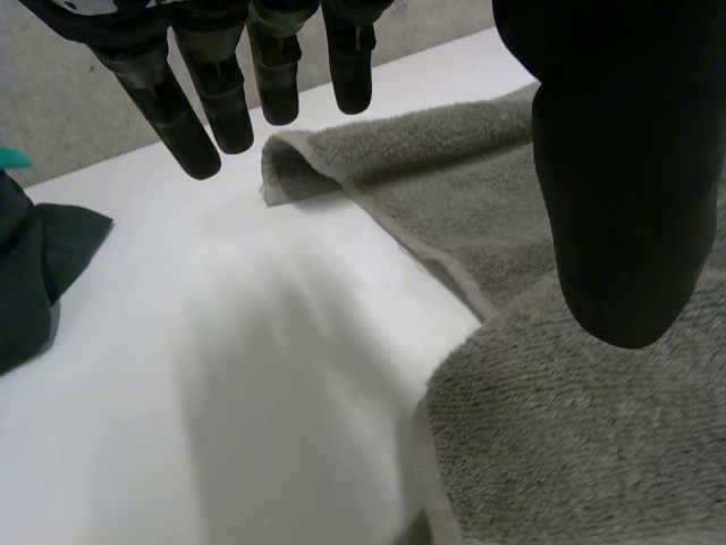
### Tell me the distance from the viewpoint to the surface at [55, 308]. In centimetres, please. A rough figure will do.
About 29 cm

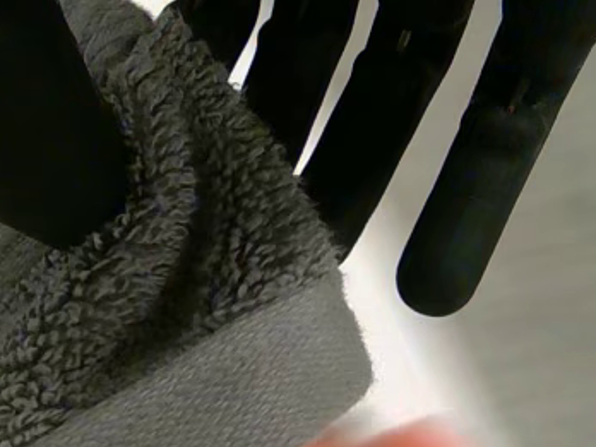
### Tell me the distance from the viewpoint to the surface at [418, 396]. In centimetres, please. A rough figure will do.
About 55 cm

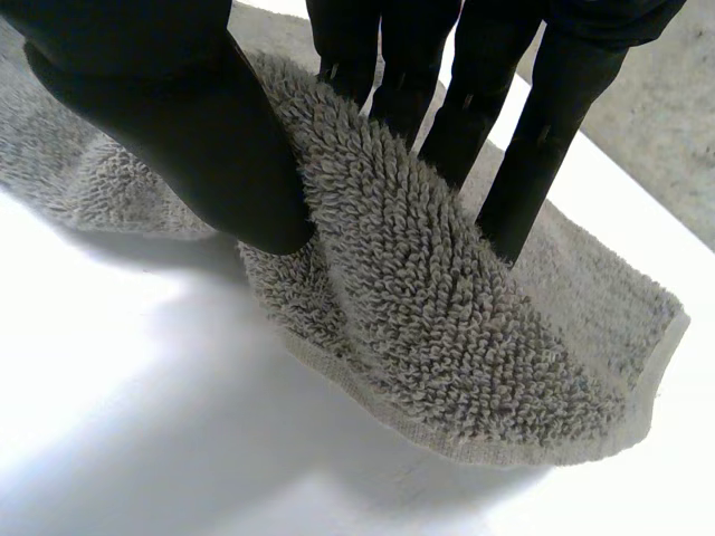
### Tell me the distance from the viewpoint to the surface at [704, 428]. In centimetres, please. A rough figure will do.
About 27 cm

